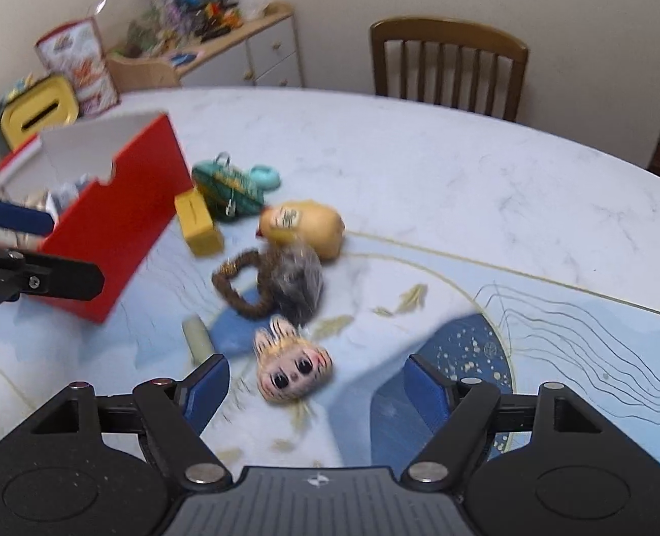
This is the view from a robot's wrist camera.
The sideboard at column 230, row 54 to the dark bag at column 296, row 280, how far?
about 32.5in

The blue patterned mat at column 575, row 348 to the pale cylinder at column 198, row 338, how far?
about 11.9in

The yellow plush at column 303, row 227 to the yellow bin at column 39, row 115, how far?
about 26.4in

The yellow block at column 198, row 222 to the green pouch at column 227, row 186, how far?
about 1.8in

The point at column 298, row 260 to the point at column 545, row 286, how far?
about 8.6in

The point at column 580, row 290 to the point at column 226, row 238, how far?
about 13.7in

